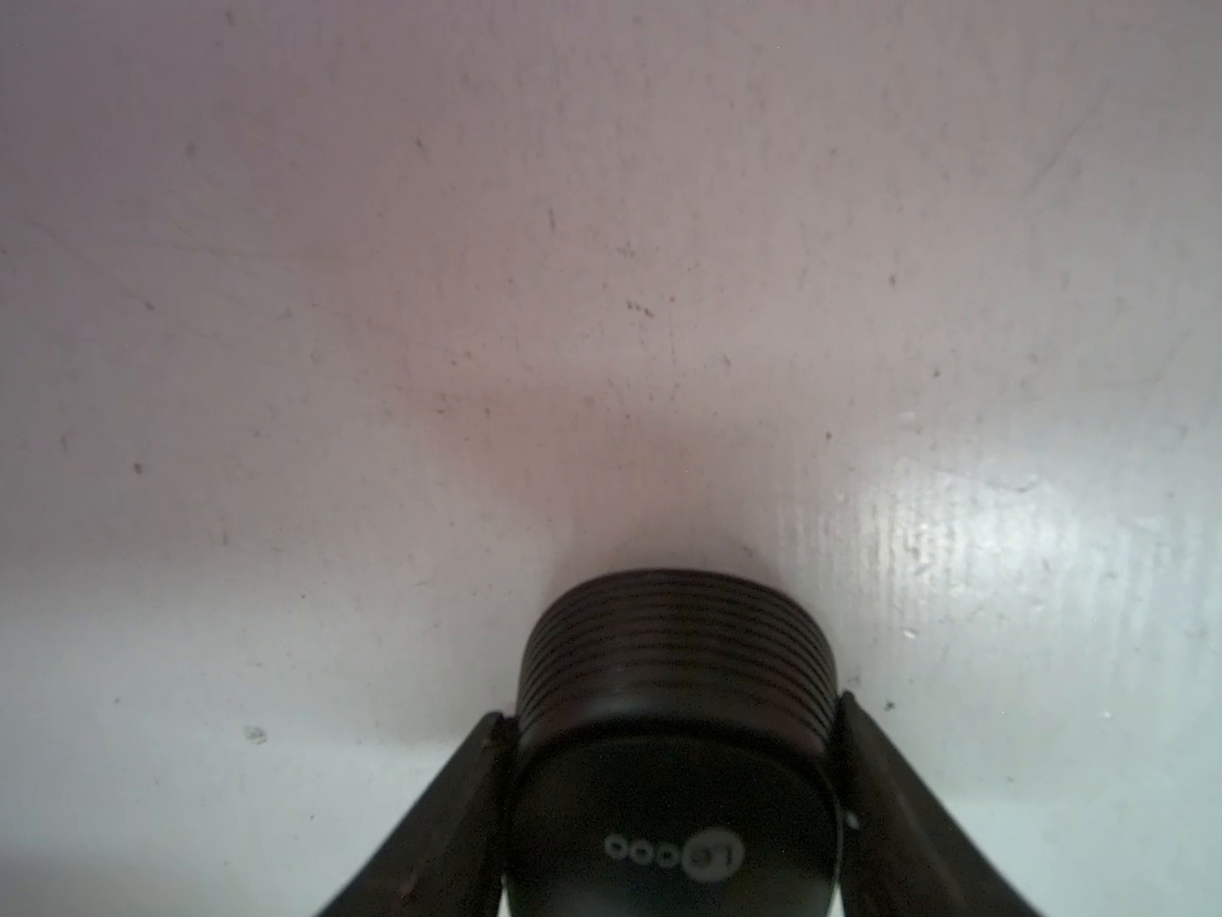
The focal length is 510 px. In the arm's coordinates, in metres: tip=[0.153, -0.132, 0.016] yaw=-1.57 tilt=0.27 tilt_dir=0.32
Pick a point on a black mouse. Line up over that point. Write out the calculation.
Black mouse: at (672, 715)
Spot straight below the gripper: (666, 740)
Offset right in the image: about 0.003 m
Offset up in the image: about 0.016 m
Image right, in the arm's axes = (cos(yaw), sin(yaw)) = (cos(-1.57), sin(-1.57)) = (0.001, -1.000)
Image up, in the arm's axes = (-sin(yaw), cos(yaw)) = (1.000, 0.001)
Move = offset right * image right + offset up * image up = 0.003 * (0.001, -1.000) + 0.016 * (1.000, 0.001) = (0.016, -0.003) m
Target = tip + move = (0.153, -0.132) + (0.016, -0.003) = (0.169, -0.135) m
Length of the move = sqrt(0.016^2 + (-0.003)^2) = 0.016 m
Lined up already (within 0.02 m)? 0.016 < 0.02, so yes
